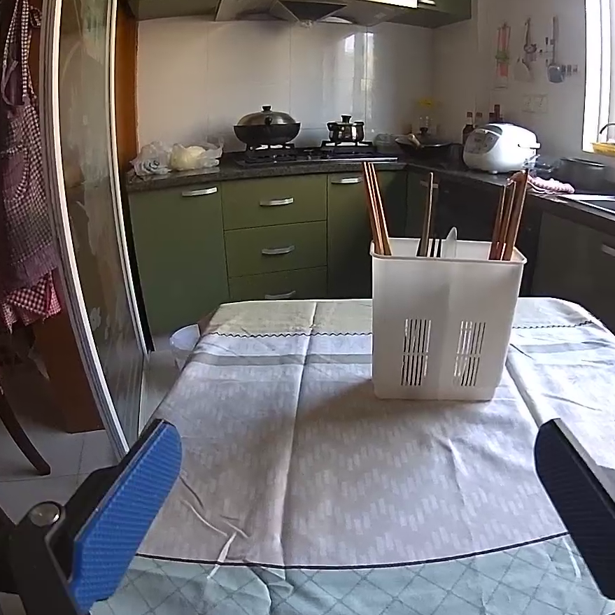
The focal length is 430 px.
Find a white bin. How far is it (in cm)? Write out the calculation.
Position in the image: (439, 312)
Opposite edges: (373, 317), (511, 321)
Size in pixels = √((511 − 373)² + (321 − 317)²) = 138 px
Physical size ≈ 13.5 cm
Depth = focal length × physical size / size in pixels = 430 × 13.5 / 138 = 42.1 cm
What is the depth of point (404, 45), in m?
2.26
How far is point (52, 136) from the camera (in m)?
0.67
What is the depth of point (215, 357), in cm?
51.8
